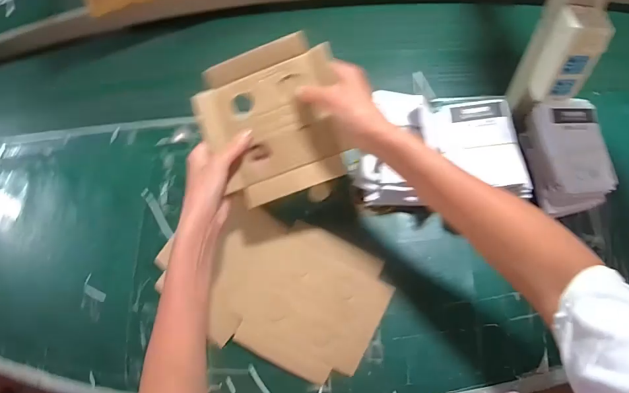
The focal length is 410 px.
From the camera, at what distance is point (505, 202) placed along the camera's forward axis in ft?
1.053

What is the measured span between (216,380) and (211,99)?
0.337m

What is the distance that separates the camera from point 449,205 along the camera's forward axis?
348 mm

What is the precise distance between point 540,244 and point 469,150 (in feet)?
0.616

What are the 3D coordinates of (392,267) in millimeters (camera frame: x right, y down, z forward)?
(93, 87, 483)

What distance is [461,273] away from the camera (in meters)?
0.471

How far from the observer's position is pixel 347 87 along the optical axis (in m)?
0.403

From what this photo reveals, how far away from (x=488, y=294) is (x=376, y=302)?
138 mm

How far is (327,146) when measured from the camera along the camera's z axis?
17.59 inches

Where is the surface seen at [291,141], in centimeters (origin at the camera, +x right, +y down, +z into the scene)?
(-2.6, -6.1, 44.8)

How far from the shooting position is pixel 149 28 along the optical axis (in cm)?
61.5

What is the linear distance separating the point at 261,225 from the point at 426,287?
8.52 inches

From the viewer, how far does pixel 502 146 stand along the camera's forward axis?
1.508 feet

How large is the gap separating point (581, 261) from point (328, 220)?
305mm

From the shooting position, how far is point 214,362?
463 mm

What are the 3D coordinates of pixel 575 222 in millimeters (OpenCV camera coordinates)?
(356, 46, 477)

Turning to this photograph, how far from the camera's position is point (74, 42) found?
608 millimetres

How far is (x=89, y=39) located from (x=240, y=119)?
1.352ft
